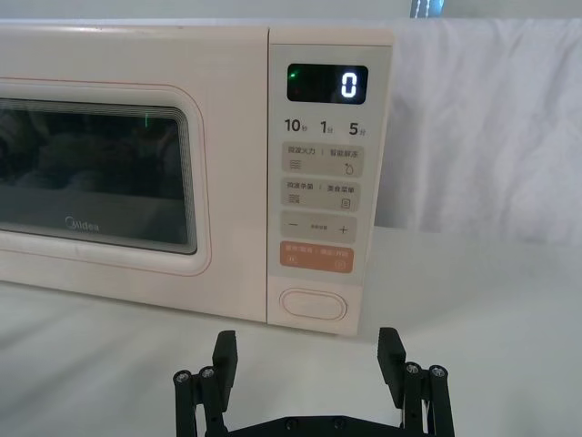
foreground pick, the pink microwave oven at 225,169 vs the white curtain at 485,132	pink microwave oven
